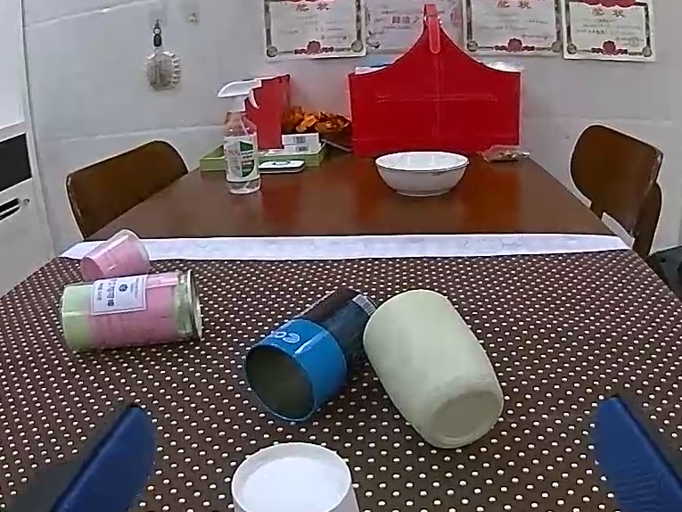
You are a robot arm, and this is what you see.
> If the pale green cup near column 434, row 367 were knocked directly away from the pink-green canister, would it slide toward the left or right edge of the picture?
right
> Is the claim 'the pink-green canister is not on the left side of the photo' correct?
no
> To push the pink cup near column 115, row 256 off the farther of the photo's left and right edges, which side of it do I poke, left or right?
left
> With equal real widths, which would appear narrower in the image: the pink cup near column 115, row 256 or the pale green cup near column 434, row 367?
the pink cup
